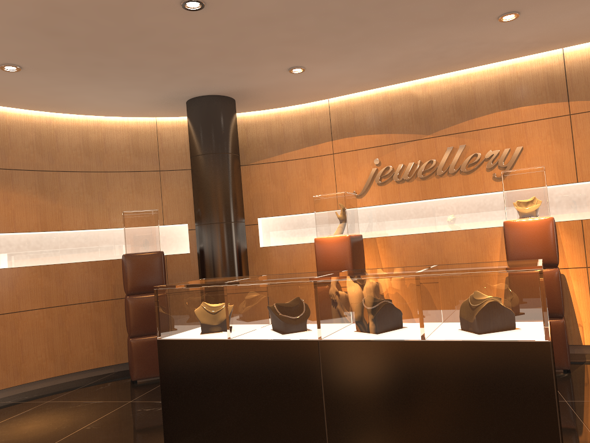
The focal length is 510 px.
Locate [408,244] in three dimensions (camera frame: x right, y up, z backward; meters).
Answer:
(1.41, -0.28, -6.34)

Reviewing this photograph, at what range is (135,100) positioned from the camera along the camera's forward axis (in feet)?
20.0

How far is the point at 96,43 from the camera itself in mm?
4423

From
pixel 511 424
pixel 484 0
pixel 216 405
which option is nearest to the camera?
pixel 511 424

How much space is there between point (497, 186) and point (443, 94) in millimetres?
1275

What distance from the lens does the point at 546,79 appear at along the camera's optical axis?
568 cm

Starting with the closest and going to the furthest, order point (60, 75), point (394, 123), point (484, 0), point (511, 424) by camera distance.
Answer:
point (511, 424), point (484, 0), point (60, 75), point (394, 123)

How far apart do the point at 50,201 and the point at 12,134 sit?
88 cm

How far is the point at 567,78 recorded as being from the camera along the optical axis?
5.59 meters

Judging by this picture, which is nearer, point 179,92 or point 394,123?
point 179,92

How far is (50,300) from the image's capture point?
6.18 m

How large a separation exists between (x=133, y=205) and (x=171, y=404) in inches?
150

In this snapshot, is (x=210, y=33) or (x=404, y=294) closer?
(x=404, y=294)

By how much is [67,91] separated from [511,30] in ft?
15.2

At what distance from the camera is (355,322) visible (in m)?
2.97

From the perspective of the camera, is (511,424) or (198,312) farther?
(198,312)

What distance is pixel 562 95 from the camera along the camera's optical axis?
561 centimetres

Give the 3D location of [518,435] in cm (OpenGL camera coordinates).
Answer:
(113, -108, -258)

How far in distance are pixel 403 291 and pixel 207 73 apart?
3546 mm

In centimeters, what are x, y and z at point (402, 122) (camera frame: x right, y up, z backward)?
(134, 123, -638)

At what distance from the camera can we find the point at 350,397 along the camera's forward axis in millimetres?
2976

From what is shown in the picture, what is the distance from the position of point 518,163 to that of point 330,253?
2362mm

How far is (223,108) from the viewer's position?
6.18m
